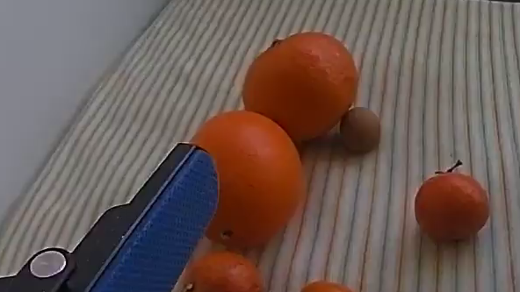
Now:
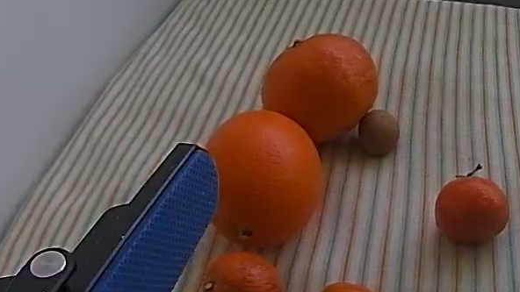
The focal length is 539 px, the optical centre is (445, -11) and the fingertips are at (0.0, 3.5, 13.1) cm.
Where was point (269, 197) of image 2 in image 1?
[250, 198]
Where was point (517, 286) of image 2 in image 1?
[499, 283]
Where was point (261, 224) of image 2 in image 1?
[242, 224]
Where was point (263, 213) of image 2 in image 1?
[245, 213]
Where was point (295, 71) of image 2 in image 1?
[274, 71]
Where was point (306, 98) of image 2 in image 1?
[286, 98]
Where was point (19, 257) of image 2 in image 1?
[12, 261]
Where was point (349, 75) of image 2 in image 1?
[328, 74]
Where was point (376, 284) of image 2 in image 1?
[357, 283]
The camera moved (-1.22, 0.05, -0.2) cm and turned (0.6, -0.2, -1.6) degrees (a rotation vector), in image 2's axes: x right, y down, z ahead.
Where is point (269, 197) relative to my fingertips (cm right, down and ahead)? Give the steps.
Match in image 1: (250, 198)
Lens distortion: too large to triangulate
Depth ≈ 22.4 cm
Right of the camera ≈ -8.0 cm
Down from the camera ≈ 9.5 cm
From the fingertips = (right, down, depth) - fingertips = (-8.0, 9.5, 22.4) - (0.0, 3.5, 13.1) = (-8.0, 6.0, 9.3) cm
Between the fingers? no
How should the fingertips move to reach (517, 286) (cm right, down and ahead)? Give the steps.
Match in image 1: (499, 283)
Lens distortion: too large to triangulate
Depth ≈ 23.0 cm
Right of the camera ≈ 3.5 cm
Down from the camera ≈ 14.3 cm
From the fingertips = (right, down, depth) - fingertips = (3.5, 14.3, 23.0) - (0.0, 3.5, 13.1) = (3.5, 10.8, 9.9) cm
Between the fingers? no
